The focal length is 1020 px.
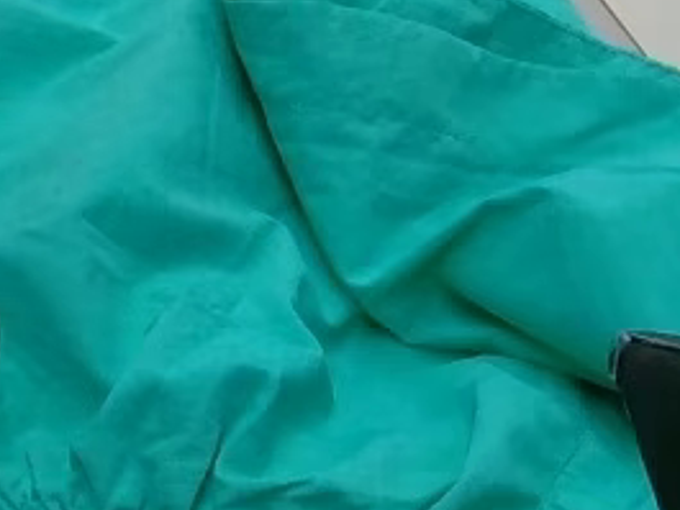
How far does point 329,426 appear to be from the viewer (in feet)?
0.61

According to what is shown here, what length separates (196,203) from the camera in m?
0.22

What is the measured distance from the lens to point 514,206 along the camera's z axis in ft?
0.75

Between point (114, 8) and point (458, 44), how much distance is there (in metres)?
0.09

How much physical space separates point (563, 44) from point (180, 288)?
123mm

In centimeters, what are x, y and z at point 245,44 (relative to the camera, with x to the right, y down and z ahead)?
(-2.3, -5.1, 24.7)

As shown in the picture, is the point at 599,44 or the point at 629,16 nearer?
the point at 599,44

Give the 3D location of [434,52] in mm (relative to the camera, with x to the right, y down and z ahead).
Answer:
(23, -49, 251)

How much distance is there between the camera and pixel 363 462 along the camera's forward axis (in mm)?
176

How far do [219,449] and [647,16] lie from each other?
28.7cm

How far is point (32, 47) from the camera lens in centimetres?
24.8

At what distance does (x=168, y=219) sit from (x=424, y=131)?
2.71 inches

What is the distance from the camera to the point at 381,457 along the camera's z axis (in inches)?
7.05

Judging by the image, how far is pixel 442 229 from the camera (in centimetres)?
23.0

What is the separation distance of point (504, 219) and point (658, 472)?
135mm

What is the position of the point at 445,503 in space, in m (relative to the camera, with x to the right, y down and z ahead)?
(0.018, 0.042, 0.170)

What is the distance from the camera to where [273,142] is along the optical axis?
0.25 meters

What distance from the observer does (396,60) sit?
24.8cm

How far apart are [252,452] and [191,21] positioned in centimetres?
13.1
